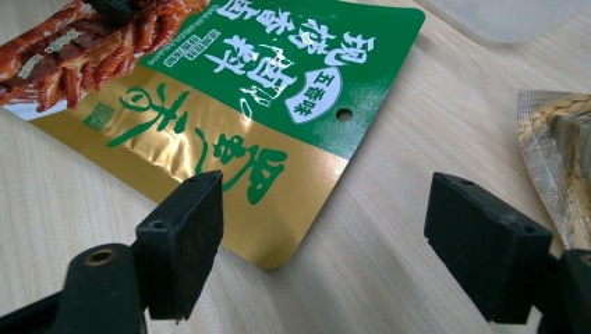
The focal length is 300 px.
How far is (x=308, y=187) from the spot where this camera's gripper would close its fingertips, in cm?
2.3

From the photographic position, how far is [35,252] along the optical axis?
0.446 feet

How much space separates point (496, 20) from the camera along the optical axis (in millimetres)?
179

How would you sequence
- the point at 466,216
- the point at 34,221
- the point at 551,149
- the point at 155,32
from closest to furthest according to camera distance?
the point at 466,216 → the point at 551,149 → the point at 34,221 → the point at 155,32

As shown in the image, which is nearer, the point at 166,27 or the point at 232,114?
the point at 232,114

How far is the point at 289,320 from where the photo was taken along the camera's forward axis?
11.5 centimetres

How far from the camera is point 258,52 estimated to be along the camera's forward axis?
17.1 centimetres

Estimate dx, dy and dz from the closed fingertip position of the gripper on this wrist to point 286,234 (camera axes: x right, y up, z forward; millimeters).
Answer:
(-12, -20, 16)

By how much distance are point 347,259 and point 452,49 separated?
0.455ft

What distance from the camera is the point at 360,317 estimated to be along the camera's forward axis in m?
0.113

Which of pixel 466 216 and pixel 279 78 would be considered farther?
pixel 279 78

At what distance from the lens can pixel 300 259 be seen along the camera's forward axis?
0.125 m

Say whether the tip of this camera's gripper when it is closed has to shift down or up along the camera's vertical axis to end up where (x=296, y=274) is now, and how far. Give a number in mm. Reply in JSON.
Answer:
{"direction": "down", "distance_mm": 35}

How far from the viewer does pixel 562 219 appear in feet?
0.383

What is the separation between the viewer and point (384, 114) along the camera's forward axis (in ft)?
0.516

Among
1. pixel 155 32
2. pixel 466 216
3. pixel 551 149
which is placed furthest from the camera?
pixel 155 32

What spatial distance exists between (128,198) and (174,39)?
9.6 cm

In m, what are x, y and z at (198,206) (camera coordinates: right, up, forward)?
(-0.024, -0.010, 0.075)

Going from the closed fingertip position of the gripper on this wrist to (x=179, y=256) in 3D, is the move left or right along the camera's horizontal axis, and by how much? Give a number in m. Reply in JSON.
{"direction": "left", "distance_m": 0.034}

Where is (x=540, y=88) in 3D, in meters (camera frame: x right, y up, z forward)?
(0.130, 0.042, 0.158)

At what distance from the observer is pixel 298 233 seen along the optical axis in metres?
0.128

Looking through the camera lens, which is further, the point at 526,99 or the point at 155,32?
the point at 155,32

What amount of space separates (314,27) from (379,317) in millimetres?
154

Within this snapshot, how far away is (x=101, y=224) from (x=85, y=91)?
77 mm

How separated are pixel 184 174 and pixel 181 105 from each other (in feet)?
0.128

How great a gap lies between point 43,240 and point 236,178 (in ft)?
0.306

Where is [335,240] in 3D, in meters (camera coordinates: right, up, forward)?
(0.017, -0.030, 0.128)
